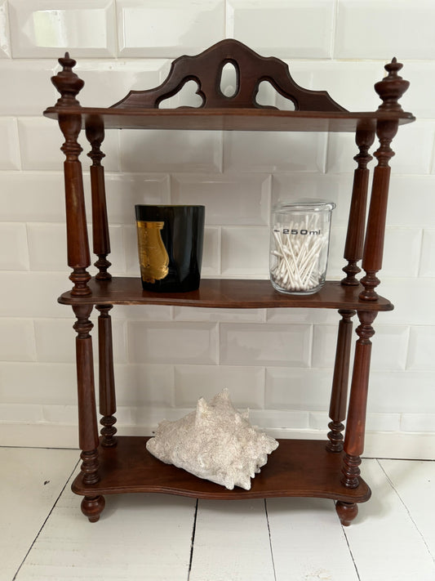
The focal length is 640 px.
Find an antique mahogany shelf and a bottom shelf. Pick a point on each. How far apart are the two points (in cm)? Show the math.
Antique mahogany shelf: at (109, 291), depth ~ 79.2 cm
Bottom shelf: at (270, 483), depth ~ 81.8 cm
Gap in the image plane ~ 31.8 cm
Depth gap = 81.8 - 79.2 = 2.6 cm
Total distance = sqrt(gap in the image plane**2 + depth gap**2) = sqrt(31.8**2 + 2.6**2) = 31.9 cm
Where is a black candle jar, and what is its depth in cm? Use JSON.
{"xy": [170, 247], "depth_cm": 76.5}
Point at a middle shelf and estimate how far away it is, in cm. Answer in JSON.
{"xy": [222, 297], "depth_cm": 77.0}
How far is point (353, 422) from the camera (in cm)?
79.2
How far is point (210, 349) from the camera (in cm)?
95.6
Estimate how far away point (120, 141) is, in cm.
89.6
